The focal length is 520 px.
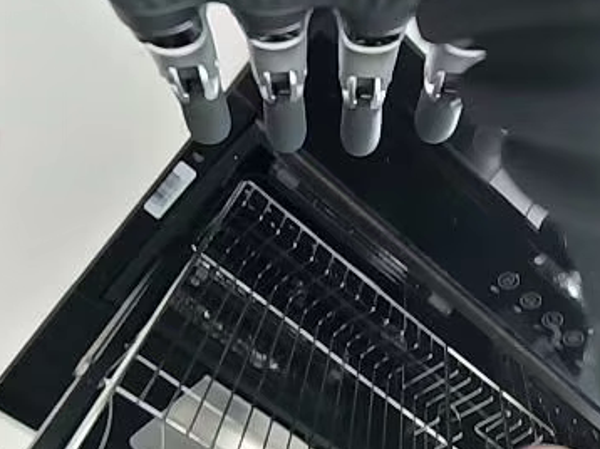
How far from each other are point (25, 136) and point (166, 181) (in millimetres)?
126

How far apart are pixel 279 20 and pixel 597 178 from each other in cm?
9.8

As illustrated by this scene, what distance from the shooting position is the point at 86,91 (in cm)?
43.2

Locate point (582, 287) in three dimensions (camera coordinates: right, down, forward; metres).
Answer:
(0.053, 0.012, 0.094)

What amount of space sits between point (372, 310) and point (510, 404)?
0.628 ft

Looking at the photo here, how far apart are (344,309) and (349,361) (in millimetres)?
61

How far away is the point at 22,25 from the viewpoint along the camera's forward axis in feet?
1.346

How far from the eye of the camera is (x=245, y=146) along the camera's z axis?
0.426 metres

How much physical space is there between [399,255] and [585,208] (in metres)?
0.396

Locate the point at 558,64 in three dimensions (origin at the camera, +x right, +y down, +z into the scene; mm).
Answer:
(33, -21, 63)

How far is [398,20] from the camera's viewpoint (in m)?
0.121

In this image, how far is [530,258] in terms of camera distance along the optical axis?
16.80 inches

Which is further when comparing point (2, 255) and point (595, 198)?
point (2, 255)

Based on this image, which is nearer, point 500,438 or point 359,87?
point 359,87

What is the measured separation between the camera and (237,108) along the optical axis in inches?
15.84

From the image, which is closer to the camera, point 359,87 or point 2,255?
point 359,87

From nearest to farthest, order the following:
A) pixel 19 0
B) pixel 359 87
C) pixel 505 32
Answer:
pixel 505 32, pixel 359 87, pixel 19 0

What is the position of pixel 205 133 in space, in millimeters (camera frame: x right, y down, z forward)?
(-35, -34, 198)

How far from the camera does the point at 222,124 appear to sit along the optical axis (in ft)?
0.634

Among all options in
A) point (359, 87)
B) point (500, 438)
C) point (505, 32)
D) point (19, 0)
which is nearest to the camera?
point (505, 32)

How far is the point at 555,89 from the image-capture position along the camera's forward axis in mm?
66

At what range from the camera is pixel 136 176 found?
475 mm

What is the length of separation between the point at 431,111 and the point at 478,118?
0.103 metres
